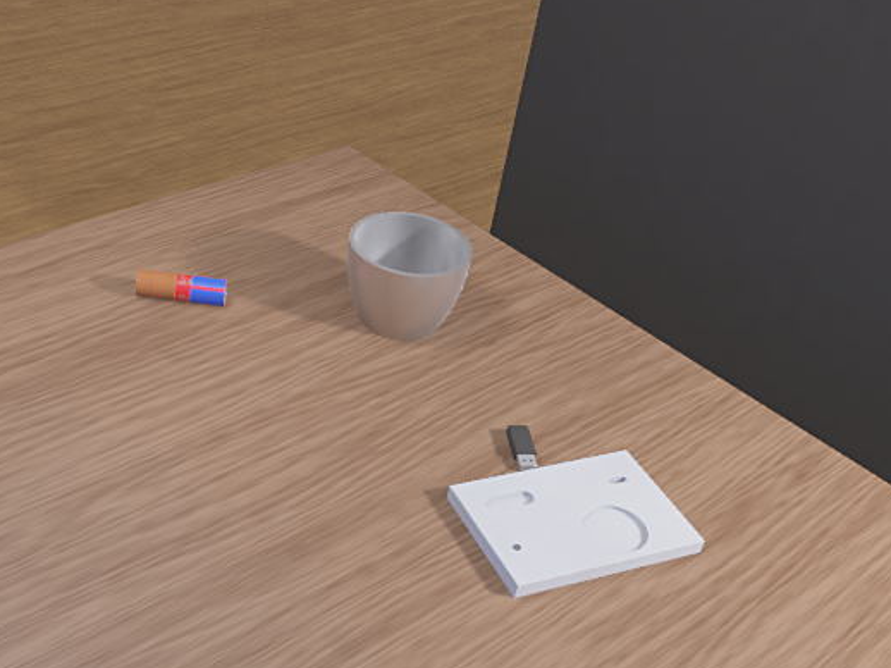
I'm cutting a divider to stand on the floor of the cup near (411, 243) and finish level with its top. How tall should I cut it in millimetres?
64 mm

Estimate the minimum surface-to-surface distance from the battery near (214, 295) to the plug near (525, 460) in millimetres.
247 mm

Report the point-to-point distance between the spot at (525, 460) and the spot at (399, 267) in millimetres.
230 mm

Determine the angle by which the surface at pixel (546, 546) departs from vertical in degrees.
90 deg

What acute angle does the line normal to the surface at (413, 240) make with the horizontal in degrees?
6 deg

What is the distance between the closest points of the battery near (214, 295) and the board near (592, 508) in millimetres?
257 mm

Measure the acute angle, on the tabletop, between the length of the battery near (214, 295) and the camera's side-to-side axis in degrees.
1 deg

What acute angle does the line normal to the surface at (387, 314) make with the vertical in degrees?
76 deg

